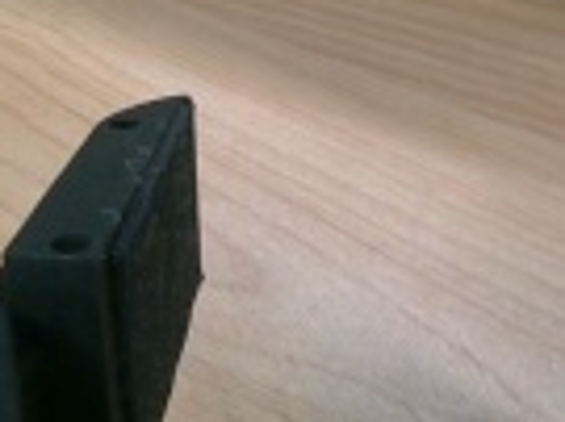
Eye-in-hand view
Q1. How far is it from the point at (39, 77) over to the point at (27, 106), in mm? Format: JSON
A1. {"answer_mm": 7}

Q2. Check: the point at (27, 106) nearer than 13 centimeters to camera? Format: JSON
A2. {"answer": false}

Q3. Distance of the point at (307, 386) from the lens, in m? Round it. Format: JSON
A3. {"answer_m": 0.13}

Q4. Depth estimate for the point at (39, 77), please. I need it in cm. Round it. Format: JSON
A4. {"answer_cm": 17}

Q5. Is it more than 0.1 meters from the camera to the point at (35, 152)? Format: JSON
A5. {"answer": true}

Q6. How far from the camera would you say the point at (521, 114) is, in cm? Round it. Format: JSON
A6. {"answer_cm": 16}

